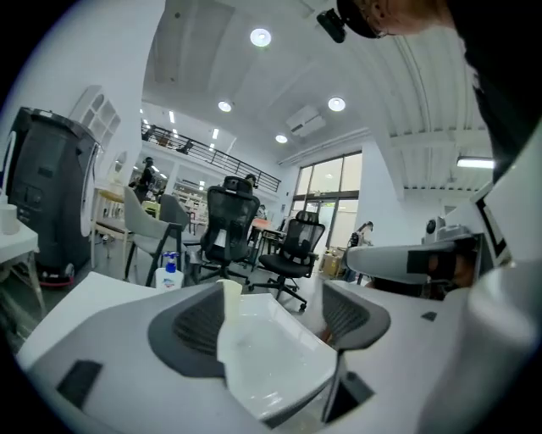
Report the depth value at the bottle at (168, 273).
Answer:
27 centimetres
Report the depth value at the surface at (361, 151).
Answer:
378 centimetres
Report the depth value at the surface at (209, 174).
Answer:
490 centimetres
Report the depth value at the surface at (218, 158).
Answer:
530 centimetres
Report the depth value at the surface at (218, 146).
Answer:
631 centimetres
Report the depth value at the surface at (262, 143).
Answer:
603 centimetres
